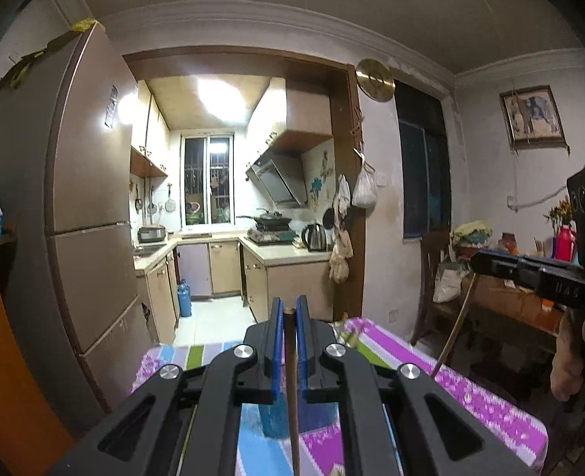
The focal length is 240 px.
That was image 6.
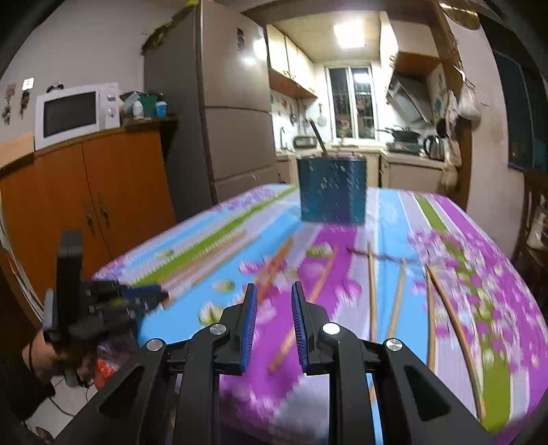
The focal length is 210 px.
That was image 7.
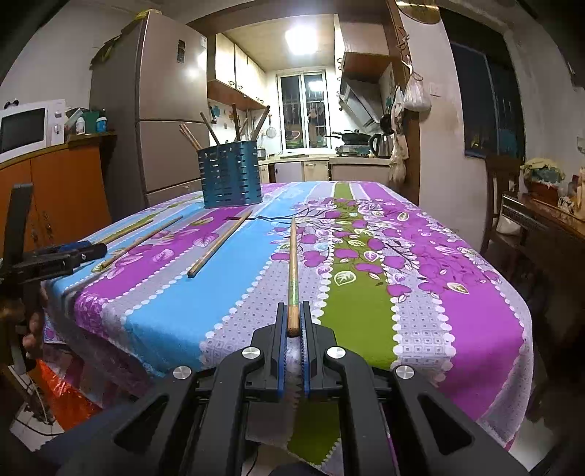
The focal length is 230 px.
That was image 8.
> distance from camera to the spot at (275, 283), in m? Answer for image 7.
around 0.27 meters
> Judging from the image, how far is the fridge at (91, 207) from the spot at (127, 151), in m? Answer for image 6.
around 0.41 meters
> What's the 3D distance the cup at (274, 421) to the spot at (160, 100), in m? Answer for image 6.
around 2.68 meters
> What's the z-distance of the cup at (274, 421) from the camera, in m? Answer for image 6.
around 0.31 meters
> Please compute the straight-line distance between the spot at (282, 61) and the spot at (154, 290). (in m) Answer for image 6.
around 1.74 meters
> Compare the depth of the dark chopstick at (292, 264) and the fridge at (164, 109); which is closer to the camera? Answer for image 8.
the dark chopstick
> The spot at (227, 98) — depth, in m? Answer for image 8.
around 2.23 meters
